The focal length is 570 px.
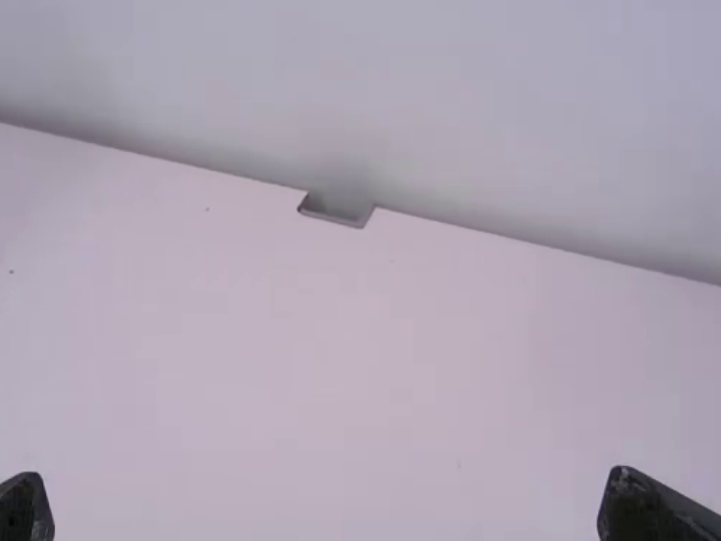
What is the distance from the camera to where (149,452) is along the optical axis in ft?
1.137

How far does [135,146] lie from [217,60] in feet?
0.569

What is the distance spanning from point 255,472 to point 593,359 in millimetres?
237

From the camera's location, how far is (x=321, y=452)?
347 mm

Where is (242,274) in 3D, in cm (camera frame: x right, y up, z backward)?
(-9.6, -0.3, -45.4)

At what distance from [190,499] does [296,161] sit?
32.1 centimetres

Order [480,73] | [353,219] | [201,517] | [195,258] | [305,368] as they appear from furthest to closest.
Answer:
[353,219], [195,258], [480,73], [305,368], [201,517]

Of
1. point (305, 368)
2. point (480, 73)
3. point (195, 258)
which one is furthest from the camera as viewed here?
point (195, 258)

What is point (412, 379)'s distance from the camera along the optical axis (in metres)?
0.383

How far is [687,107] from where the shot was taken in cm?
38.4

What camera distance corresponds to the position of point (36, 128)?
647 mm

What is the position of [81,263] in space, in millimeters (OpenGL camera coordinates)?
(-237, 6, -466)

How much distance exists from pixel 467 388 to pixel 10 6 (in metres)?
0.551

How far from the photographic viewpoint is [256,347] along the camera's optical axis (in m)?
0.403

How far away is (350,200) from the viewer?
0.544m

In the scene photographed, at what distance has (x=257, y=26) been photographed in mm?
454

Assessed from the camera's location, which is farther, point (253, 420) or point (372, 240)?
point (372, 240)

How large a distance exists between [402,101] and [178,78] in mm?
216

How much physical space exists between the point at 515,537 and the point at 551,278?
204 mm

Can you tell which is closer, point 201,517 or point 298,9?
point 201,517

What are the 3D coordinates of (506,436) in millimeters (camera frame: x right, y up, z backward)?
(90, -103, -353)

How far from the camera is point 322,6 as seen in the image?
0.424 m
